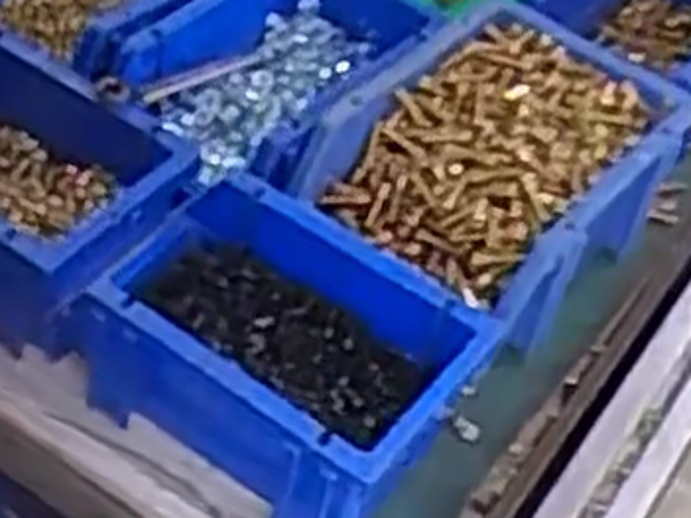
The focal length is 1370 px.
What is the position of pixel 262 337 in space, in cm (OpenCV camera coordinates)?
(-3.5, 3.3, 57.1)

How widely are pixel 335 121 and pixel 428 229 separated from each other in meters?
0.063

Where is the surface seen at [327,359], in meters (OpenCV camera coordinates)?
(-0.007, 0.042, 0.568)

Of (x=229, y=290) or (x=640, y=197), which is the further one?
(x=640, y=197)

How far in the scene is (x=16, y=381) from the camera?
1.892ft

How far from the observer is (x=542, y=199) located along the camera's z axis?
0.608m

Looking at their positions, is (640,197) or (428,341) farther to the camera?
(640,197)

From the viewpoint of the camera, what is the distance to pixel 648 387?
0.662 meters

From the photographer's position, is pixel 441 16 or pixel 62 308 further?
pixel 441 16

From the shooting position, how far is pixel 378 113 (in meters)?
0.636

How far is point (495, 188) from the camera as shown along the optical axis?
605 mm

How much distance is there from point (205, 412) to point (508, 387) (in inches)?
5.48

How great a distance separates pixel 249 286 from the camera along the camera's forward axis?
583mm

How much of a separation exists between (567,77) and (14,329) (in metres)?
0.282

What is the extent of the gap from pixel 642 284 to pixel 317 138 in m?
0.173

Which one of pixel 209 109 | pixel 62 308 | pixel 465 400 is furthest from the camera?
pixel 209 109

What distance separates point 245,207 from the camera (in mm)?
587

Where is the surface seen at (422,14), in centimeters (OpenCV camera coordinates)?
(3.8, -12.1, 68.7)

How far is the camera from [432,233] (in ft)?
1.990

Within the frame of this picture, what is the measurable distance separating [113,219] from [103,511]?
0.120 meters

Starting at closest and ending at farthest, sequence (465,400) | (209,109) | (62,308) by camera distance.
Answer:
1. (62,308)
2. (465,400)
3. (209,109)

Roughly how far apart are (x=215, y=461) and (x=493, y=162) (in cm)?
18.2

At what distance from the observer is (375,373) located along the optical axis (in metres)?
0.560
